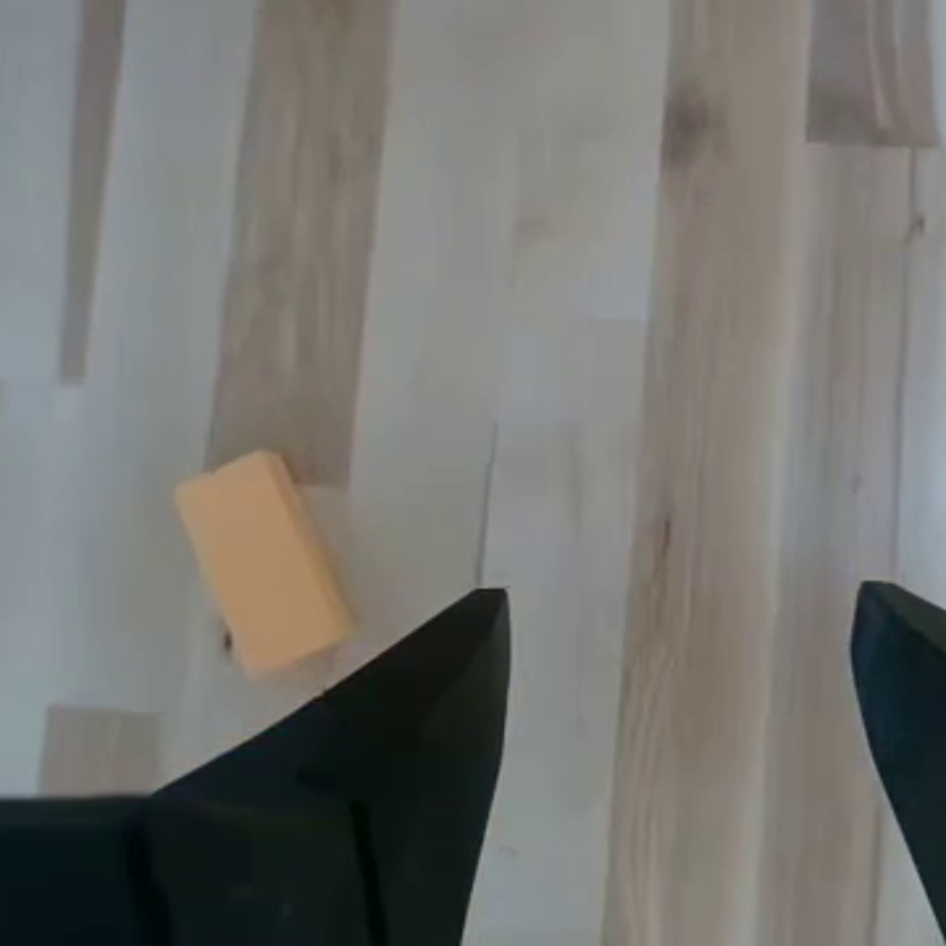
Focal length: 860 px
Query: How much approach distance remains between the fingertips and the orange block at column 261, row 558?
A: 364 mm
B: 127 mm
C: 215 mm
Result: B
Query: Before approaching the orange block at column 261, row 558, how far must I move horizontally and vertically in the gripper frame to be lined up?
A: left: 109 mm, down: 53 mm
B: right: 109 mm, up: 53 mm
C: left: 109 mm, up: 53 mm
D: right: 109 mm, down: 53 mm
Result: A
